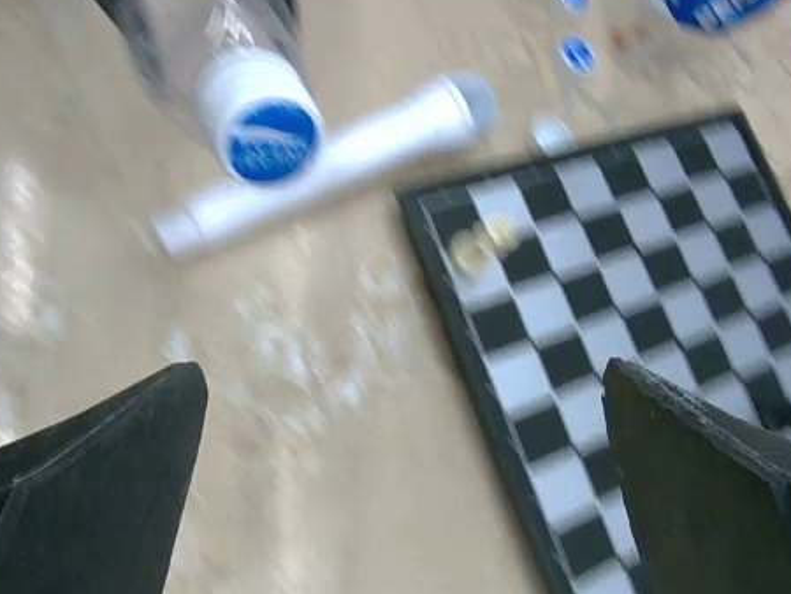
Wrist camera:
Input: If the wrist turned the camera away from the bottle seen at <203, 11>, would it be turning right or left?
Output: right
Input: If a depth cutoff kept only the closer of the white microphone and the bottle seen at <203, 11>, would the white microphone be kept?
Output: no
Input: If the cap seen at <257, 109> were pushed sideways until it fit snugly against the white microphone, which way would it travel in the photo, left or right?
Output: right
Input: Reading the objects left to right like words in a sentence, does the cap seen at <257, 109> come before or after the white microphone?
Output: before
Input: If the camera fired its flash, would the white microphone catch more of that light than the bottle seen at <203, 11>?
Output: no
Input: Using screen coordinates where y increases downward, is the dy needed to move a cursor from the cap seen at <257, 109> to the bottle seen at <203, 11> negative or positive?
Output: negative
